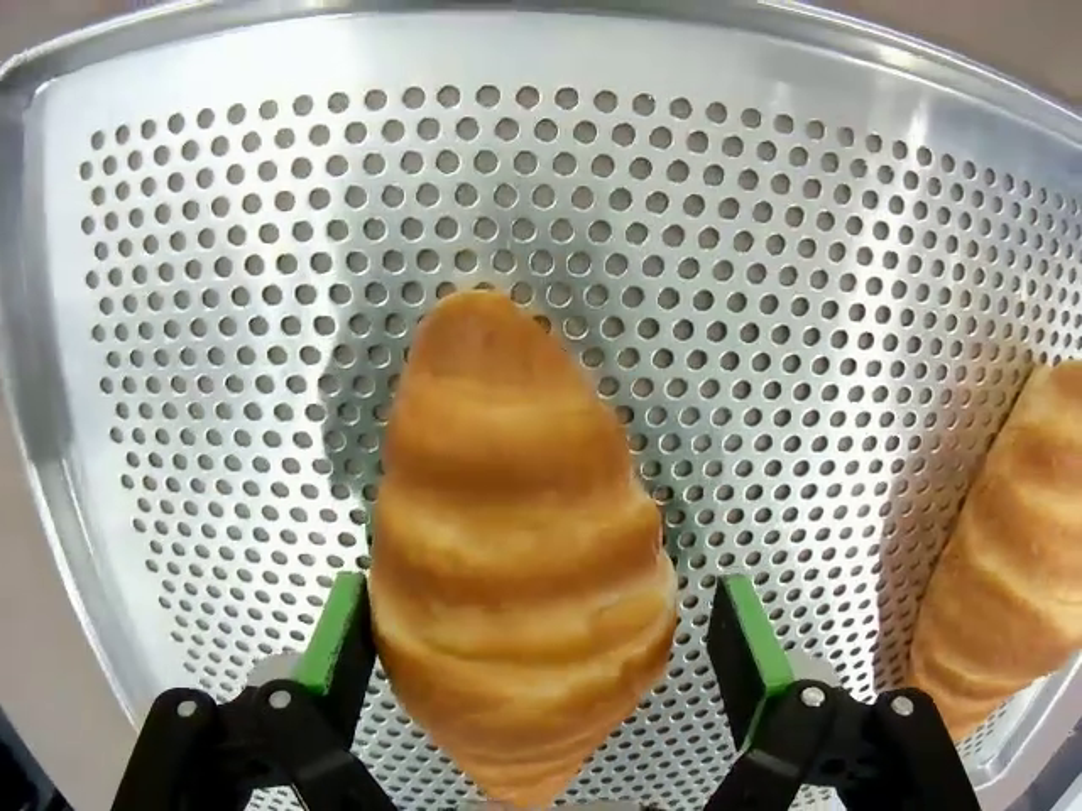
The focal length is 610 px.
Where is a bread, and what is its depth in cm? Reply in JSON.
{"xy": [516, 558], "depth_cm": 10.9}
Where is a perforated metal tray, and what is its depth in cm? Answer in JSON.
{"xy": [761, 252], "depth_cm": 12.9}
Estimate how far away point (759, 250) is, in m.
0.129
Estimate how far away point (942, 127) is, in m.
0.117
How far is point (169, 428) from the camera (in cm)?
13.7
